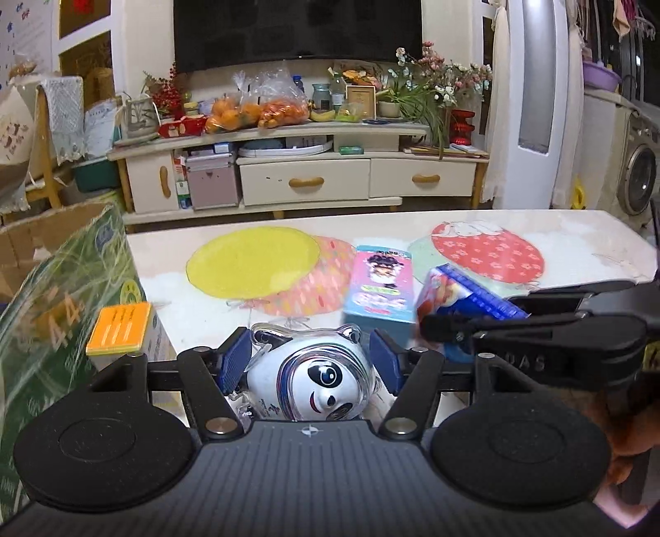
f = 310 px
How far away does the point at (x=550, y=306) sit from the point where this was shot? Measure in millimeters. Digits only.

170

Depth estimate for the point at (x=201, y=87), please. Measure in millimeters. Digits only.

1314

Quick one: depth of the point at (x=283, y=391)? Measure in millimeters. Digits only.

126

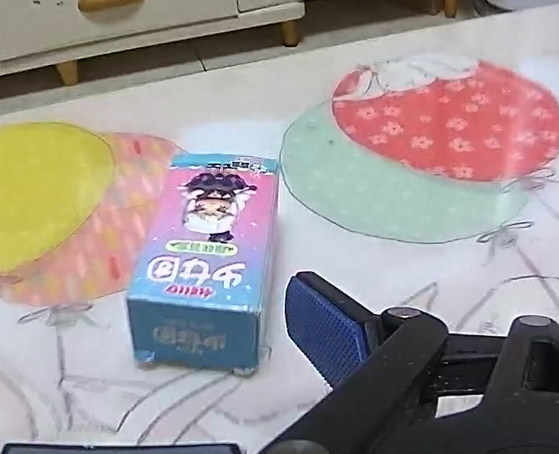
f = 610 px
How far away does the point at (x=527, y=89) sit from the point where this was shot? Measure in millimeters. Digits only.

347

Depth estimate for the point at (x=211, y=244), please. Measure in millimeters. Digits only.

211

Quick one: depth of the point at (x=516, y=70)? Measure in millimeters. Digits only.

370

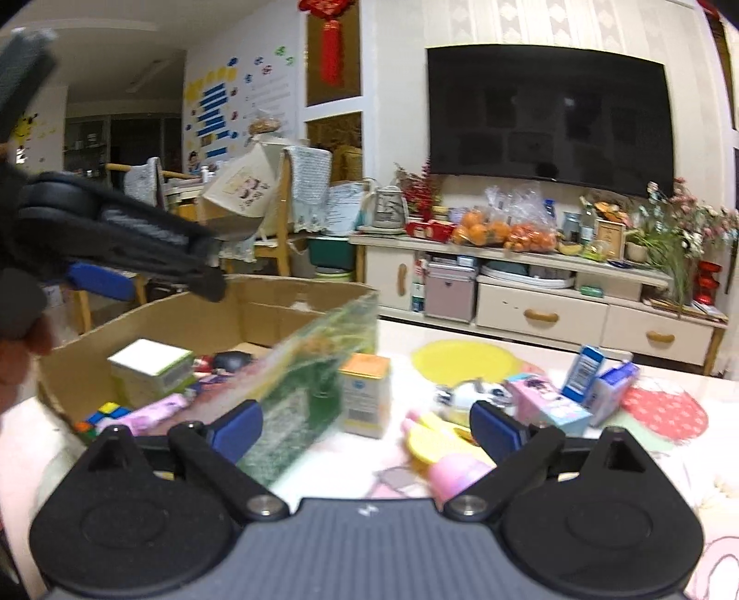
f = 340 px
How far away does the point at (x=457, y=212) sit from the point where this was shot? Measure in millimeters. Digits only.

1328

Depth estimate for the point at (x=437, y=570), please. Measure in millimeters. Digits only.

41

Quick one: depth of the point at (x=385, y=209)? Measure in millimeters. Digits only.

1487

